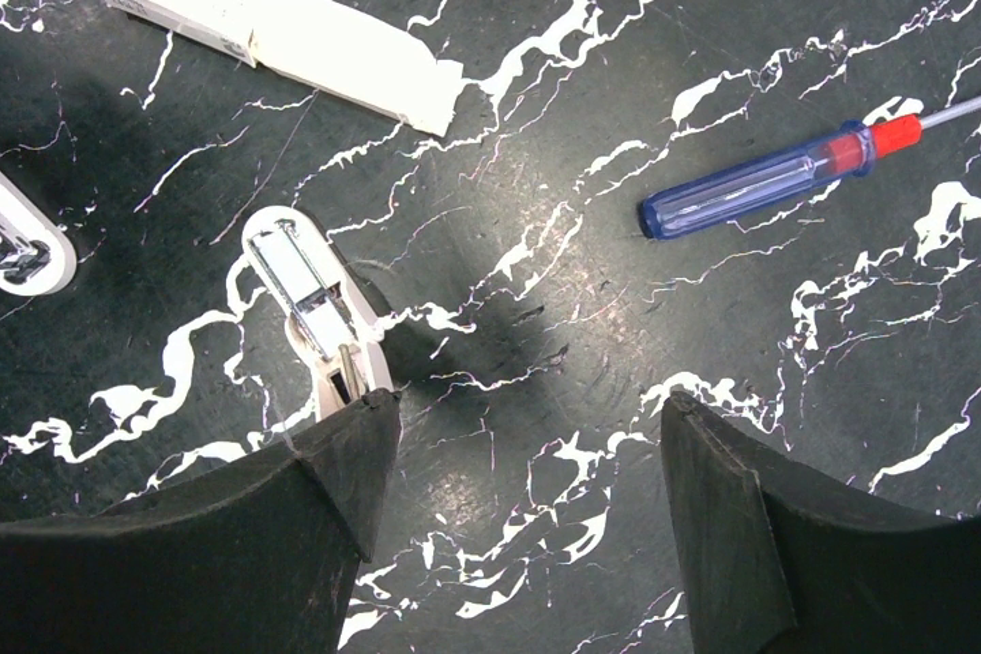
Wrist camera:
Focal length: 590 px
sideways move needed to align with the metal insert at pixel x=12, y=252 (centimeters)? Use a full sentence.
The lateral shift required before the jaws line up with the metal insert at pixel x=12, y=252 is 19.3 cm to the left.
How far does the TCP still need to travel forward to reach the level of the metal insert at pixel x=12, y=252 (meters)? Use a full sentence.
The remaining forward travel before the fingers are even with the metal insert at pixel x=12, y=252 is 0.083 m.
